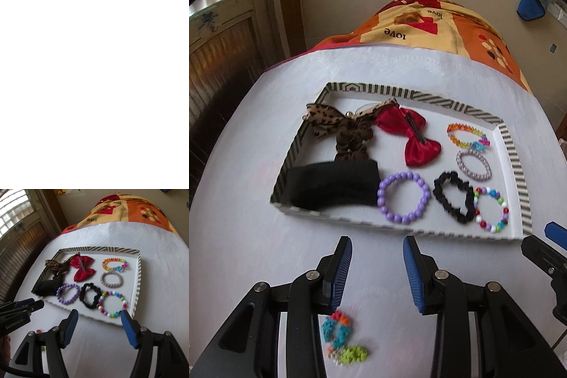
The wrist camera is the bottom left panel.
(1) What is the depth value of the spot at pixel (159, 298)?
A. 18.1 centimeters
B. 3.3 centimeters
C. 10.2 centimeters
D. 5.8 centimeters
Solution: A.
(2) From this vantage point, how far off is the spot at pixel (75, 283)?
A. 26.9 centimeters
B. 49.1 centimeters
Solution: A.
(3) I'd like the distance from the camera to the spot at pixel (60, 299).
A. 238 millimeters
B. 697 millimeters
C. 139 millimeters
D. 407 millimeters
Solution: A.
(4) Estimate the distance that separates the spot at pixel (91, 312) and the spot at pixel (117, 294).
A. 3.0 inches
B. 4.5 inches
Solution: A.
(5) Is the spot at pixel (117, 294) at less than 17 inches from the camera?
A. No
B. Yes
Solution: B.
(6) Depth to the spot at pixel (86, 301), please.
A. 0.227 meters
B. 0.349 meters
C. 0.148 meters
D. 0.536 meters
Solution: A.
